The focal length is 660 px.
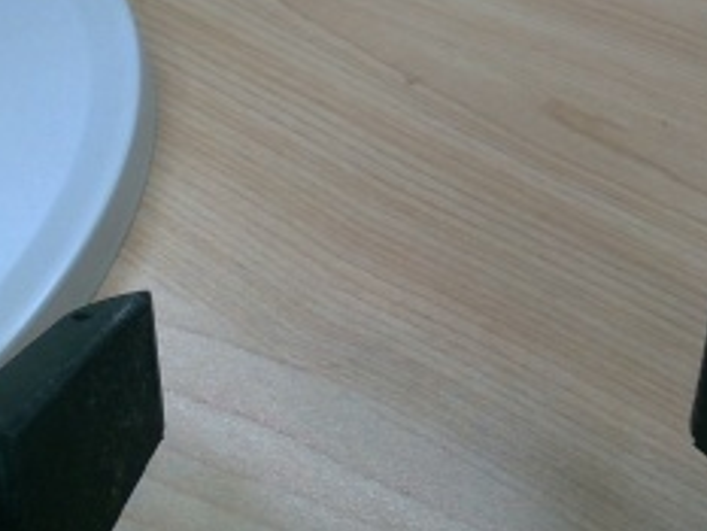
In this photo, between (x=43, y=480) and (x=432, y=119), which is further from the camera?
(x=432, y=119)

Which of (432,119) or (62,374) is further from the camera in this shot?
(432,119)

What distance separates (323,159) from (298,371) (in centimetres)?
5.5

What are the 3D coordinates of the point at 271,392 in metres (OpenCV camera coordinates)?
(-0.016, 0.026, 0.132)

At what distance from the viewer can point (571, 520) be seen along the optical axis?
0.119 m

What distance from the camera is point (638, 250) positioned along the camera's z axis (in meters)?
0.147

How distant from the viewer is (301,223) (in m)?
0.153

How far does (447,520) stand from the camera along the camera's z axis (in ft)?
0.391

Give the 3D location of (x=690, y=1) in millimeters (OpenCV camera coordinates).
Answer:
(97, -76, 188)

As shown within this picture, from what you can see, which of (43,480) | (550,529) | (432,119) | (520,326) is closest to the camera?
(43,480)

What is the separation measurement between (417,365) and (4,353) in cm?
8.0

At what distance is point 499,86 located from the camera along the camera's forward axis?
173mm

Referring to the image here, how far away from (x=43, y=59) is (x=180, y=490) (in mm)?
112

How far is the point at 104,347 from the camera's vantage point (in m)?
0.080

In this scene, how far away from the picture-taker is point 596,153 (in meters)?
0.161

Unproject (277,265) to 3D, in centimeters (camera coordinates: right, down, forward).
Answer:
(-1.7, 0.0, 14.7)

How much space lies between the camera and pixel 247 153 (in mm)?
164

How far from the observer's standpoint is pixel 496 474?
12.3cm

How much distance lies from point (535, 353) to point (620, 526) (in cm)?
3.6

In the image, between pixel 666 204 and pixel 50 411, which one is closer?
pixel 50 411

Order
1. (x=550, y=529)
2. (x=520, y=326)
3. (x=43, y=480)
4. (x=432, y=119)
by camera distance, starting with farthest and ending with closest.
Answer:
1. (x=432, y=119)
2. (x=520, y=326)
3. (x=550, y=529)
4. (x=43, y=480)

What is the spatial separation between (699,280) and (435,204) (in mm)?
61

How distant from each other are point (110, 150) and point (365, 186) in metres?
0.059
